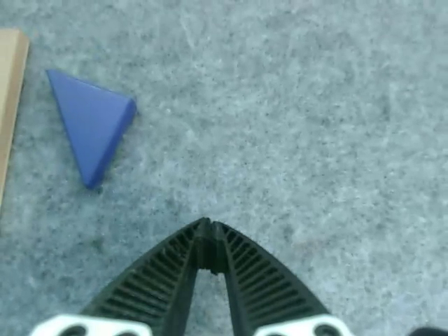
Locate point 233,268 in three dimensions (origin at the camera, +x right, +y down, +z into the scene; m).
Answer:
(0.000, 0.031, 0.098)

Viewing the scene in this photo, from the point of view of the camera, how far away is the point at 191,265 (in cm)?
10.5

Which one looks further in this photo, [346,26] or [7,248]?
[346,26]

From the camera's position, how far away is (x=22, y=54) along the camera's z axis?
165 millimetres

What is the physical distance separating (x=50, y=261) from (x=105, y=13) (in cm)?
13.1

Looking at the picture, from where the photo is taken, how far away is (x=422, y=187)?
0.475 ft

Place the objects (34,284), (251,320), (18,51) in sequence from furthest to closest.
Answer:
(18,51)
(34,284)
(251,320)

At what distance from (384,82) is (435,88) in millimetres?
25

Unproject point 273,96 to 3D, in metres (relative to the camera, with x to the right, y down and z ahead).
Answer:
(0.021, -0.036, 0.158)

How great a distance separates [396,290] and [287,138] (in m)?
0.081

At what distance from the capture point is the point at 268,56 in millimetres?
163

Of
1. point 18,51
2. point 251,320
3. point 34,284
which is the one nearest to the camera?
point 251,320

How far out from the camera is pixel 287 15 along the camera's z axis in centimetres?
16.9

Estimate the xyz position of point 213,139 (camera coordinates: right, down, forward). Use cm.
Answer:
(-0.9, -1.4, 15.3)

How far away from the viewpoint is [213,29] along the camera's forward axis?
0.169 m

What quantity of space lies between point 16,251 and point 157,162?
0.075 m

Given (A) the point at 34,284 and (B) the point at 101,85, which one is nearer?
(A) the point at 34,284

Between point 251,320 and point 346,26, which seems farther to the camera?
point 346,26

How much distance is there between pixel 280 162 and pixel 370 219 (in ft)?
0.156

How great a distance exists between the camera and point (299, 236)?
141 mm

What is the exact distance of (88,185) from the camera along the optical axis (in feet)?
0.465

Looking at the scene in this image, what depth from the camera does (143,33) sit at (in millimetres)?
169

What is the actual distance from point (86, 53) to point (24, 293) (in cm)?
12.0
